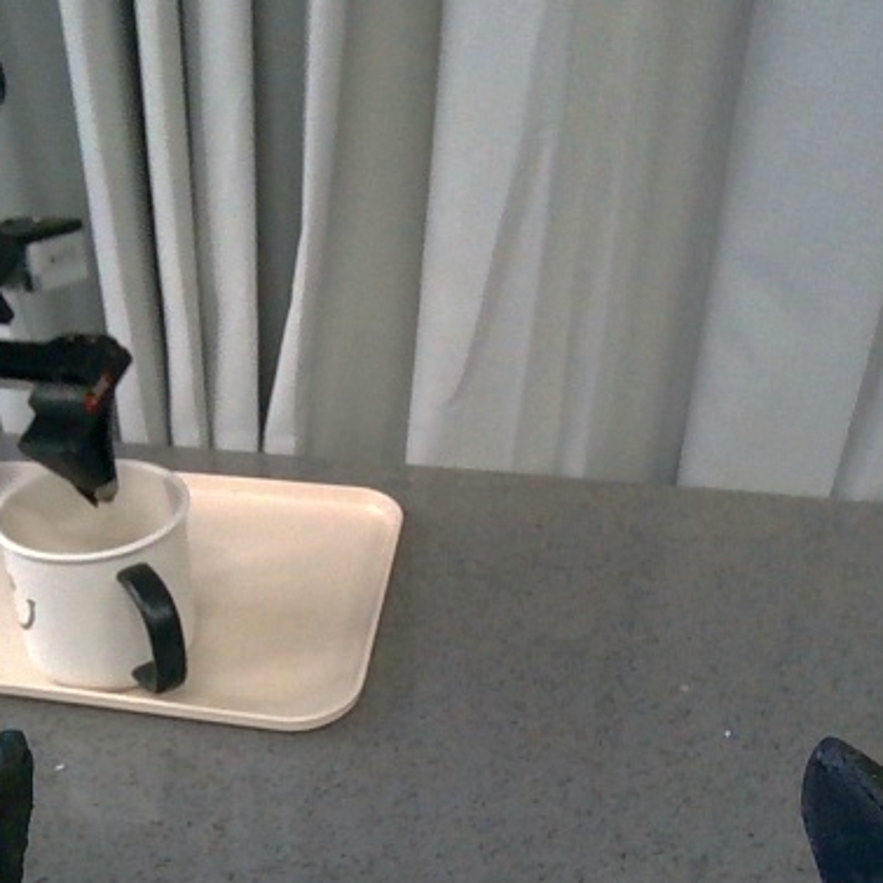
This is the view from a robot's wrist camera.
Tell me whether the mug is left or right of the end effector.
left

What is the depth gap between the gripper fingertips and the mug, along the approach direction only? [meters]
0.285 m

